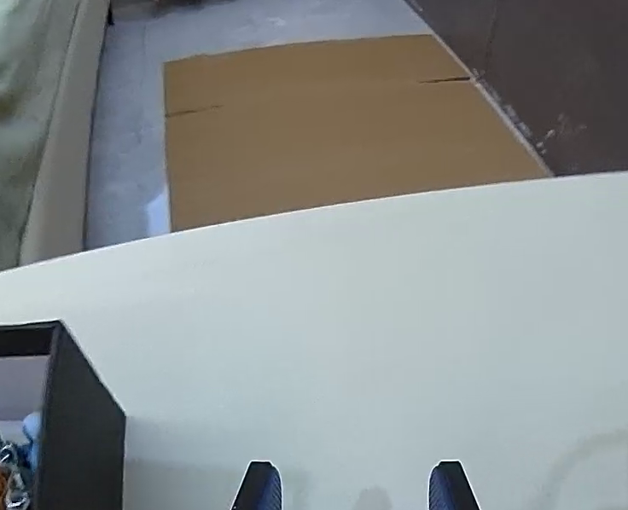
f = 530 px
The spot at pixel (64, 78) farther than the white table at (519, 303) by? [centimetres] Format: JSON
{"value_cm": 47.0}
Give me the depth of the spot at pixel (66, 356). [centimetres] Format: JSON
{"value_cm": 11.8}
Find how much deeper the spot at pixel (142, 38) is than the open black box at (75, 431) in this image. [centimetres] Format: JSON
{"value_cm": 114.6}
